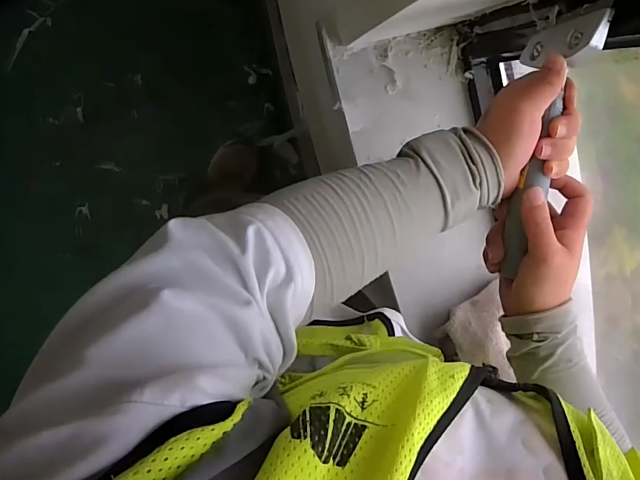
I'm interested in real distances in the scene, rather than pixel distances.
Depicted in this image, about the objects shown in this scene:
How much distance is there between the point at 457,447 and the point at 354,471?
68mm

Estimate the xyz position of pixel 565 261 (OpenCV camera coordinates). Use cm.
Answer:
(17.5, 1.7, 29.5)

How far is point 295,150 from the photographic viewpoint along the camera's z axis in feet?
3.62

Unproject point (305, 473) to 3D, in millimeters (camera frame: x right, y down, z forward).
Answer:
(-10, 80, 143)

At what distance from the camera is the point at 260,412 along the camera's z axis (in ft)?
0.57

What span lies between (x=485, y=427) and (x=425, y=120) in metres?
0.36

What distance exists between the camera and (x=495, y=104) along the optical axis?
0.985 ft

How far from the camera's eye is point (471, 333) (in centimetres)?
49.2

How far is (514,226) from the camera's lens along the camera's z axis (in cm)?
32.6

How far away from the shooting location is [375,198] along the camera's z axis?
27.6 centimetres

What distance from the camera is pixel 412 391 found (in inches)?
8.21

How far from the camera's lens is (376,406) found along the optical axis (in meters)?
0.19

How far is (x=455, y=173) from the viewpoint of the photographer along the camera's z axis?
0.950 feet

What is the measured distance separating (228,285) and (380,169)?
12.7cm

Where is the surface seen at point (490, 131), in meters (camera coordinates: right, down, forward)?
(0.116, -0.075, 0.291)
